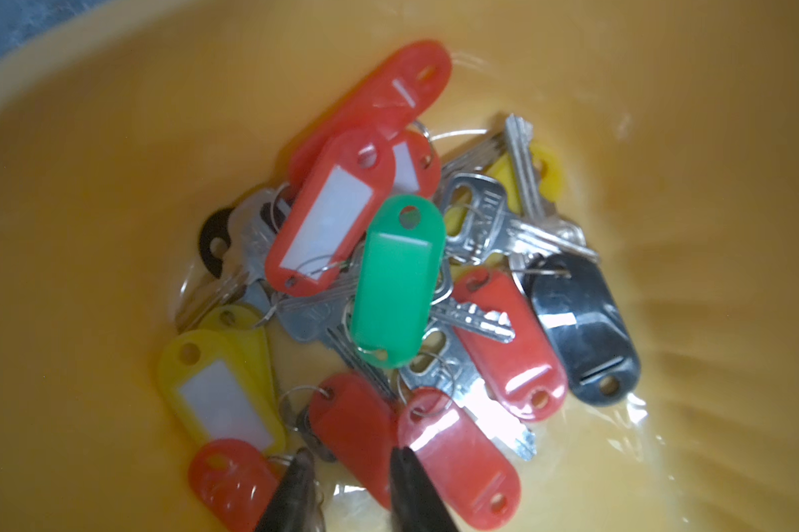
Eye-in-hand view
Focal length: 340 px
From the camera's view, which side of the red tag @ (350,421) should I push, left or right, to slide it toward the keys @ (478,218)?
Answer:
left
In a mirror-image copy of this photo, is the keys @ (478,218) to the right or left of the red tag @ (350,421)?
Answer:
left
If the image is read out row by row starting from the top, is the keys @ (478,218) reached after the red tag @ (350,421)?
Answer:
no
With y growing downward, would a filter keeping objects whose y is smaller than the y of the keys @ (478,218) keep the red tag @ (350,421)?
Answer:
no
